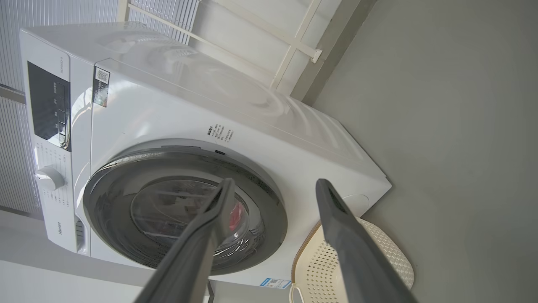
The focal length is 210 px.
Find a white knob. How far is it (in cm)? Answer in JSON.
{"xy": [50, 178], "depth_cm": 43.7}
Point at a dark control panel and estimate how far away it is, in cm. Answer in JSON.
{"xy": [48, 110], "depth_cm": 36.8}
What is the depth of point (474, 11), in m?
0.50
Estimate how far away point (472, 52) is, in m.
0.48
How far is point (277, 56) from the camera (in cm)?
129.6
